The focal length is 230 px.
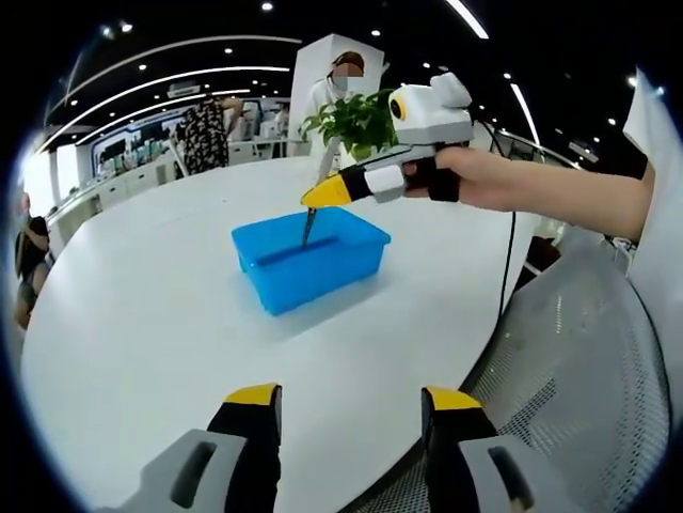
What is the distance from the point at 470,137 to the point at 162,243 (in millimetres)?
499

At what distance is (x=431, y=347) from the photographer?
8.46 inches

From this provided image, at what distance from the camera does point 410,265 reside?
1.084 ft

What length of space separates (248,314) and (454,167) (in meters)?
0.254

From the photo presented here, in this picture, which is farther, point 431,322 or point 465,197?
point 431,322

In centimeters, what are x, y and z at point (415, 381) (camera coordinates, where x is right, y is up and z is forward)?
(5.6, -9.2, 18.3)

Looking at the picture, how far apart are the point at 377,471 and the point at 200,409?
5.80 inches

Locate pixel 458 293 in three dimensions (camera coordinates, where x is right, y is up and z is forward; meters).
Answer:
(0.146, -0.021, 0.292)

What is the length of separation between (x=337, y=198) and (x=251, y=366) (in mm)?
172

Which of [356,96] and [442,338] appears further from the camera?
[356,96]

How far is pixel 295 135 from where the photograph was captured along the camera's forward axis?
8.967ft

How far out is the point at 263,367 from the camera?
0.578ft

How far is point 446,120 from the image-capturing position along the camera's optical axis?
0.151 m

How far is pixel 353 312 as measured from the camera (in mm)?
243

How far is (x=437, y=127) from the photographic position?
15.6cm

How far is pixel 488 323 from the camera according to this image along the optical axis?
24.9cm

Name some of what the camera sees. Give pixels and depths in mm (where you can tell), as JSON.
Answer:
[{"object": "mesh chair", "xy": [565, 352]}, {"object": "green plant", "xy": [351, 118], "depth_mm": 554}]

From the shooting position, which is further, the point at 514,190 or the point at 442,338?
the point at 442,338
